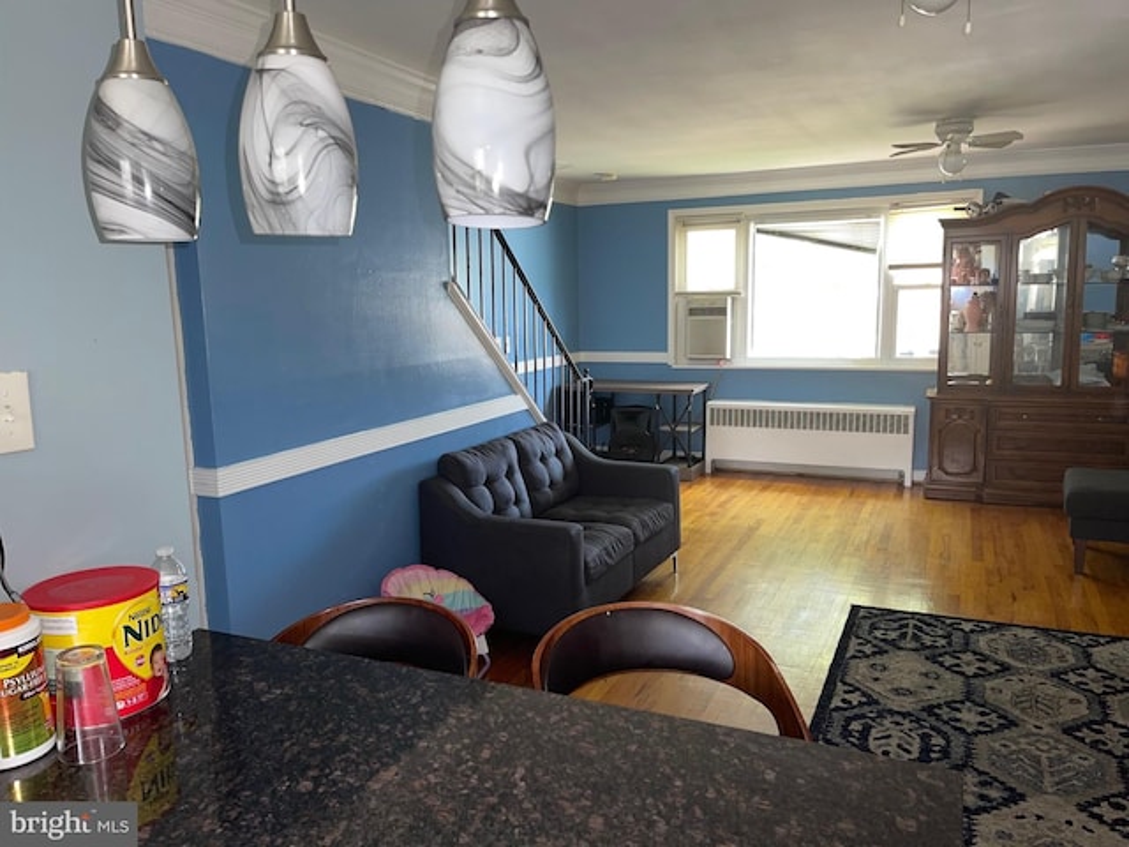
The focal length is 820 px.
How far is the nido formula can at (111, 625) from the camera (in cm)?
122.0
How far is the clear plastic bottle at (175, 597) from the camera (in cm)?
143.0
